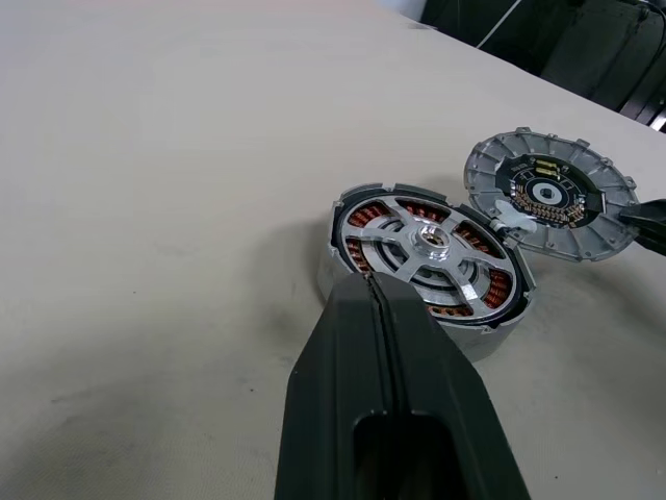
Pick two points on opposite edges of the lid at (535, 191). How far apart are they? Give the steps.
Real size ≈ 7.5 cm
Opposite edges: (464, 175), (621, 210)
Size in the image = √((621 - 464)² + (210 - 175)²) = 161 px
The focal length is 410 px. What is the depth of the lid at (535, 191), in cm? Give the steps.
Depth = focal length × real size / size in the image = 410 × 7.5 / 161 = 19.1 cm
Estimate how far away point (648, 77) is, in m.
0.79
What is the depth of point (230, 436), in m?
0.12
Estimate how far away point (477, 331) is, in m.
0.14
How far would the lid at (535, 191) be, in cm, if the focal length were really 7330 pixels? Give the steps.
Depth = focal length × real size / size in the image = 7330 × 7.5 / 161 = 341.5 cm
